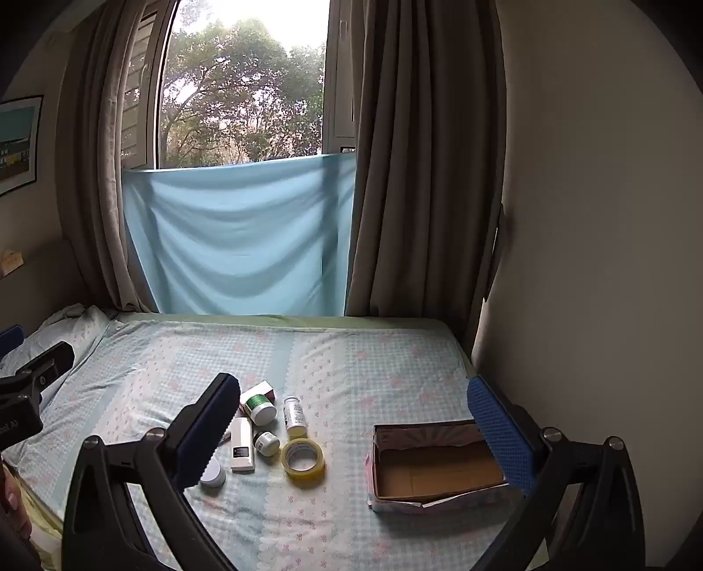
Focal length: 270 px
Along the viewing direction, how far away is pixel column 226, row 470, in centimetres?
49 centimetres
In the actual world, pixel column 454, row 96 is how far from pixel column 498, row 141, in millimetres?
224 millimetres
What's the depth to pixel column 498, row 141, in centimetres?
72 centimetres
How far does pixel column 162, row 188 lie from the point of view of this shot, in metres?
0.98 metres
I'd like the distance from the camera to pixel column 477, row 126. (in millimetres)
734 millimetres
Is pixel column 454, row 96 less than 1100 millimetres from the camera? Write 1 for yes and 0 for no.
1
